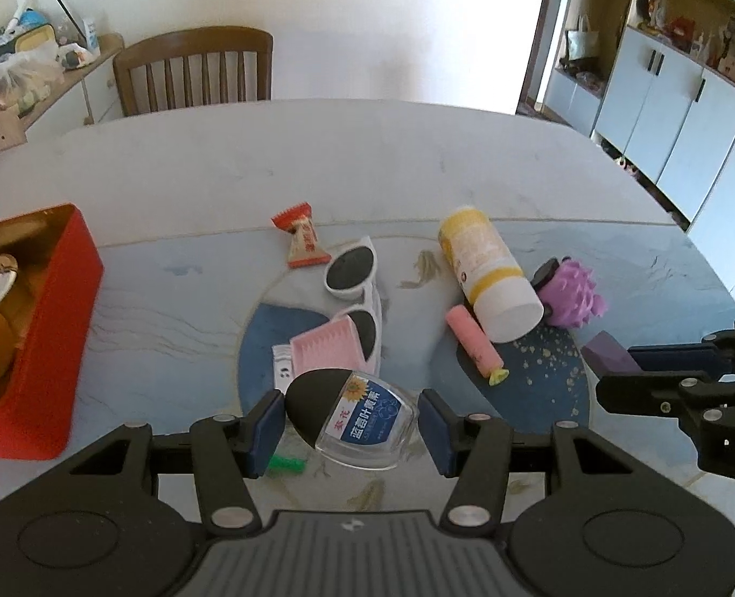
How far is the pink tube seen at (474, 344) from me, looking through this camera?
A) 258.5 centimeters B) 55.7 centimeters C) 25.9 centimeters D) 120.0 centimeters
Answer: C)
How far is the candy wrapper seen at (302, 237) from me, looking through this camera?
A) 7.3 centimeters B) 11.8 centimeters C) 19.1 centimeters D) 30.7 centimeters
Answer: D)
How far is the table seen at (302, 160) from me, looking through this camera?
A) 72.5 centimeters B) 23.9 centimeters C) 13.7 centimeters D) 41.6 centimeters
Answer: D)
How far is the open red box seen at (58, 330) from me, looking through this camera?
A) 20.2 centimeters B) 28.8 centimeters C) 14.1 centimeters
Answer: A)
